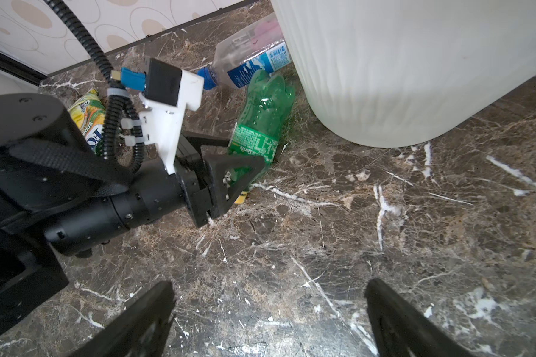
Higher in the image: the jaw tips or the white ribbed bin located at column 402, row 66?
In the image, the white ribbed bin located at column 402, row 66 appears higher than the jaw tips.
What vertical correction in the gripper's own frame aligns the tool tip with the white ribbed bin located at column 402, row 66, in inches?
Go 3.5 inches up.
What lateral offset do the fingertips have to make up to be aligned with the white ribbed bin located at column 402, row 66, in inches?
It's 2.9 inches to the right.
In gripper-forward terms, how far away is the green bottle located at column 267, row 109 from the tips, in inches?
About 7.9 inches along the axis.
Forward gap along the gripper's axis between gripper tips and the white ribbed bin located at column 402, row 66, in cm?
Close to 6.1 centimeters.
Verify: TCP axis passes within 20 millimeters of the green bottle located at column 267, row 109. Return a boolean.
false
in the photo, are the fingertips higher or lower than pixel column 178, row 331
The fingertips are higher in the photo.
